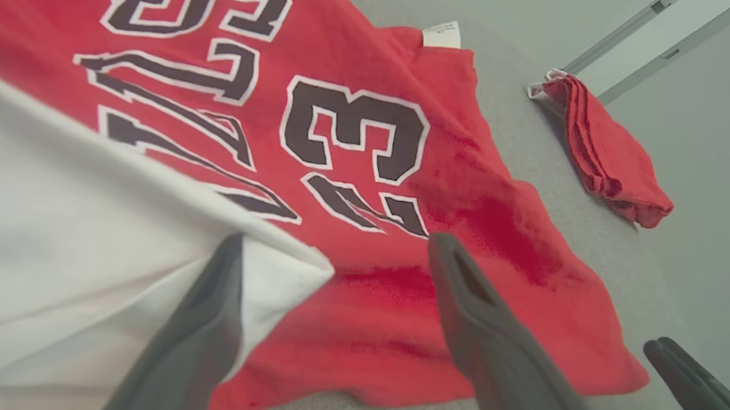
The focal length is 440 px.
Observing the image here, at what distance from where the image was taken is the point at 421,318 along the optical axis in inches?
6.41

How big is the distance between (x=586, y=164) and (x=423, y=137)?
0.269 meters

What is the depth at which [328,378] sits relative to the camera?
0.139 m

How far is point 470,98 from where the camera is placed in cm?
29.5

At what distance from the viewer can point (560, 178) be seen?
1.260 feet

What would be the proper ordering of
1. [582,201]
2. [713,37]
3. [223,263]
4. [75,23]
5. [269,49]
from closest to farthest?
[223,263], [75,23], [269,49], [582,201], [713,37]

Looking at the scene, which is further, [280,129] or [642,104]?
[642,104]

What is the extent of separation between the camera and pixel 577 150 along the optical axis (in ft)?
1.396

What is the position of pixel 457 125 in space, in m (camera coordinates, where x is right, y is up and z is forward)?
(0.045, 0.038, 0.218)

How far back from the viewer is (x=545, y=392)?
0.065 meters

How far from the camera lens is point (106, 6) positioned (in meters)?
0.151

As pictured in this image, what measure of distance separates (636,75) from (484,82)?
0.903 metres

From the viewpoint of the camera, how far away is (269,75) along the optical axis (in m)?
0.170

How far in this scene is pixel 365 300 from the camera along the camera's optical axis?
0.502 feet

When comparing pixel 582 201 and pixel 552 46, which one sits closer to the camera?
pixel 582 201

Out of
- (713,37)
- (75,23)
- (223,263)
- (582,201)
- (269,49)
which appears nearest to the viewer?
(223,263)

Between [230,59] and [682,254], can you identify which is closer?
[230,59]

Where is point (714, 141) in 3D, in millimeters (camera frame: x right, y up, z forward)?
(756, 137, 970)

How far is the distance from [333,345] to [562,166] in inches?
13.08

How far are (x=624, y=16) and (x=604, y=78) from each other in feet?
0.481

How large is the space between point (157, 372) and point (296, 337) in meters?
0.070

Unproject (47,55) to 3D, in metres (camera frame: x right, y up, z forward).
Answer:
(-0.082, 0.039, 0.110)

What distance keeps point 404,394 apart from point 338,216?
0.069 m
